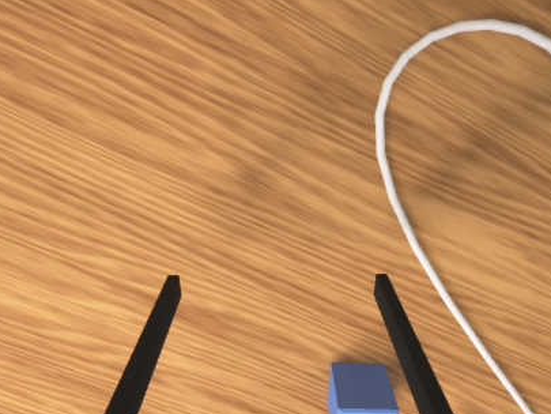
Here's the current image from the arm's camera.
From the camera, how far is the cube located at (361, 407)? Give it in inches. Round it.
~8 in

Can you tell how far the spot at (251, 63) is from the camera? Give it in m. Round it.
~0.15 m

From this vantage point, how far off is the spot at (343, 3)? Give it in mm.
~141 mm

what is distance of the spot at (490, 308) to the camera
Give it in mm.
~203 mm

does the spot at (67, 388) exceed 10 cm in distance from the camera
yes

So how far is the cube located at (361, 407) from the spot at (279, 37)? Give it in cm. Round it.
~19 cm

